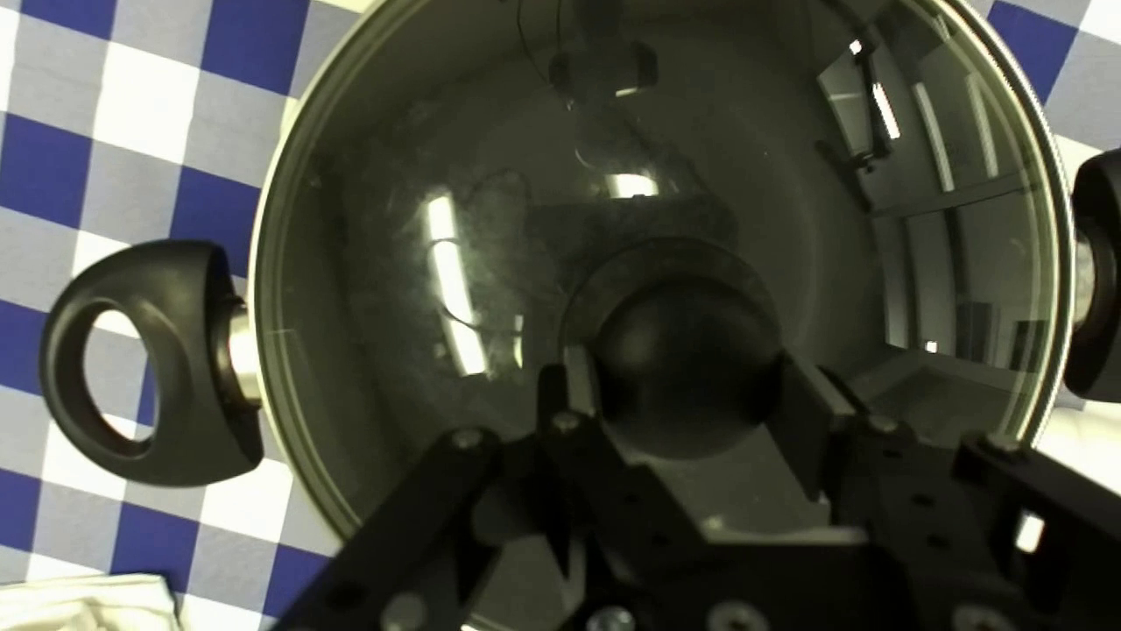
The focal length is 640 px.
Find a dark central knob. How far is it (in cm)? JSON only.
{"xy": [687, 347], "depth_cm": 15.5}
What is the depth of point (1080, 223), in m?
0.213
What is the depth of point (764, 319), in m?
0.161
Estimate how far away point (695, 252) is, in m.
0.171
